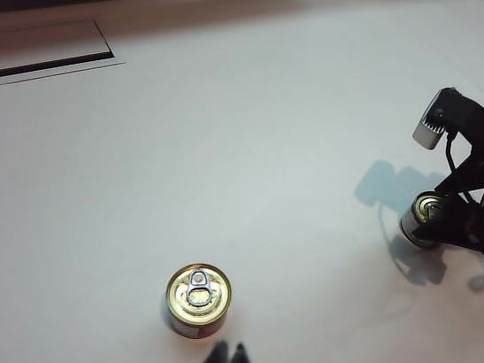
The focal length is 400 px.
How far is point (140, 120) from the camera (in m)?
0.502
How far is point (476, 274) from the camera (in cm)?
45.0
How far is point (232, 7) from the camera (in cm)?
69.9
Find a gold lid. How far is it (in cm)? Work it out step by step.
Pixel: (197, 291)
Edges: (166, 294), (231, 294)
Span in pixels = 231 - 166 = 65 px
True span ≈ 5.1 cm
Depth = focal length · true span / span in pixels = 400 · 5.1 / 65 = 31.4 cm
